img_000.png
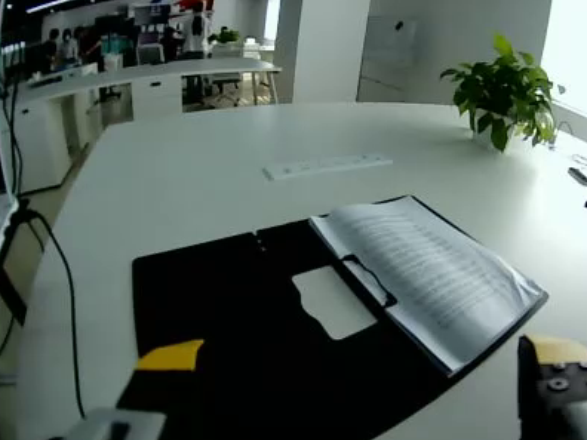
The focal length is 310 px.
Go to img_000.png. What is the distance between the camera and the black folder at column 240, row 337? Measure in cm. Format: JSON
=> {"result_cm": 30.6}
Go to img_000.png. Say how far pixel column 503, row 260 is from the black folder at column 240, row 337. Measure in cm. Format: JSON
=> {"result_cm": 36.9}
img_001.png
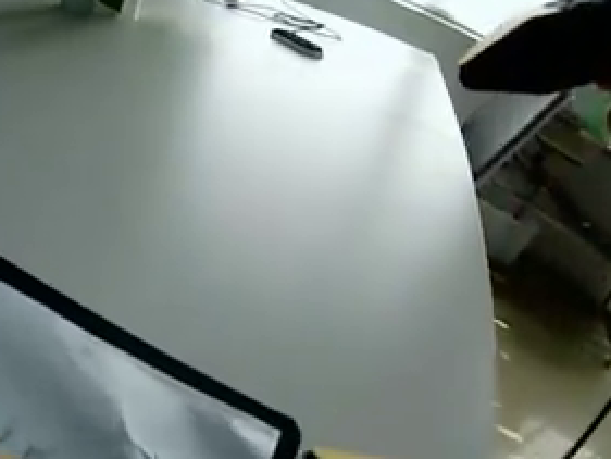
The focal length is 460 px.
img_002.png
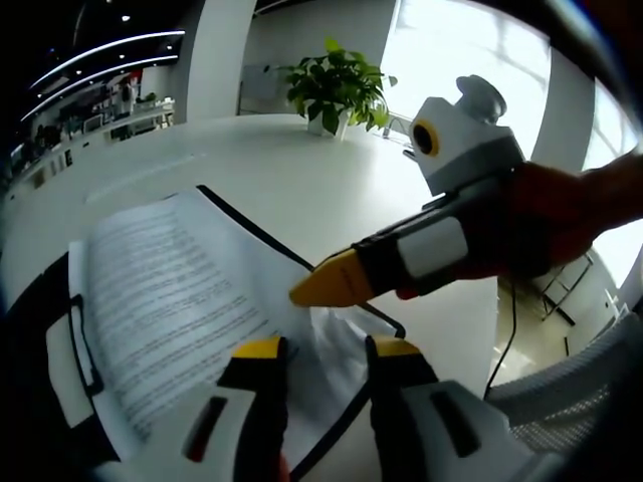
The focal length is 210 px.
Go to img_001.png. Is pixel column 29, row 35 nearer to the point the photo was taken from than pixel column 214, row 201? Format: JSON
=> {"result": false}
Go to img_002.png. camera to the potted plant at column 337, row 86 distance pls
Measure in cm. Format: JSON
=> {"result_cm": 51.0}
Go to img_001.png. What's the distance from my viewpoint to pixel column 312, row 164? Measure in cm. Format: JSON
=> {"result_cm": 36.7}
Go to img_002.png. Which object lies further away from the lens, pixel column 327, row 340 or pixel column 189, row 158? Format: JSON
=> {"result": "pixel column 189, row 158"}
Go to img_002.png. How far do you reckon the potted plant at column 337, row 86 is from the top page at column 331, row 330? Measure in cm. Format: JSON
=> {"result_cm": 64.2}
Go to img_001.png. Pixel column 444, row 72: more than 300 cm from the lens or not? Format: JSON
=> {"result": false}
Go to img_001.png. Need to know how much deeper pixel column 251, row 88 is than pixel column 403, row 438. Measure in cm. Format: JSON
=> {"result_cm": 30.3}
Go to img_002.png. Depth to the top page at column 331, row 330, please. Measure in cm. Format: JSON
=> {"result_cm": 12.9}
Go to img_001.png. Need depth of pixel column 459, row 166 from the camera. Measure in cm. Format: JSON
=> {"result_cm": 51.6}
